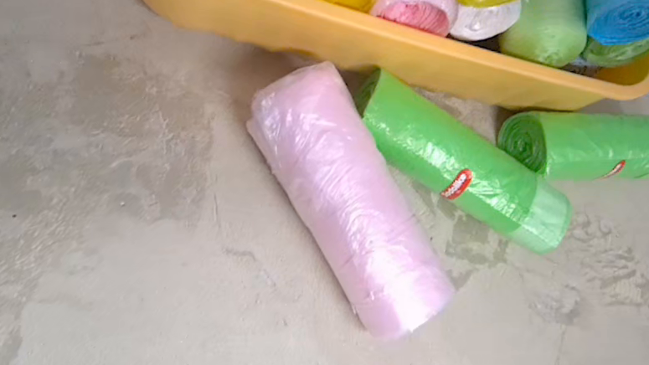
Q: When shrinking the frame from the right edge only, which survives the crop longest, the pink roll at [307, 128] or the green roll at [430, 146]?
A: the pink roll
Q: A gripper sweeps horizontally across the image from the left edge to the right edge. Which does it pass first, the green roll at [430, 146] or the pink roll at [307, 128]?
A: the pink roll
